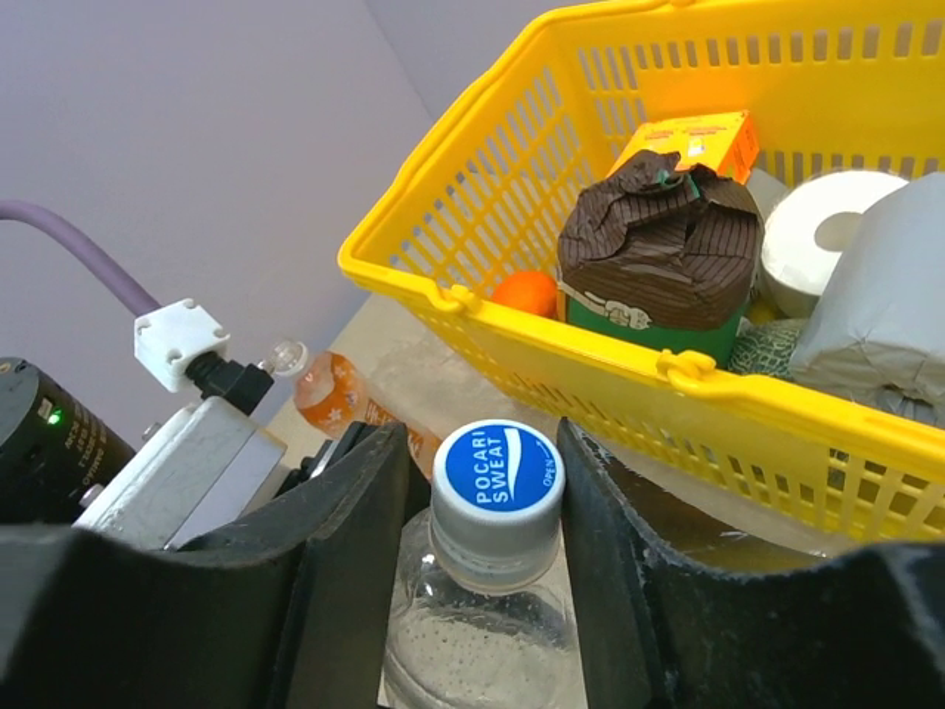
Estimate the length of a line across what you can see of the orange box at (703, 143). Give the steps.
Actual size ≈ 10.6 cm
Opposite edges: (632, 138), (757, 148)
Apparent size = √((757 - 632)² + (148 - 138)²) = 125 px
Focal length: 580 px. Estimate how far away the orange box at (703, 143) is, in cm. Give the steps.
Depth = focal length · actual size / apparent size = 580 · 10.6 / 125 = 49.2 cm
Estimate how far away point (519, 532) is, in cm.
12.1
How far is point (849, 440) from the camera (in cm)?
22.2
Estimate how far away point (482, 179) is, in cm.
52.3
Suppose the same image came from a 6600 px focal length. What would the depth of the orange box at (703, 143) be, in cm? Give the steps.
Depth = focal length · actual size / apparent size = 6600 · 10.6 / 125 = 559.7 cm
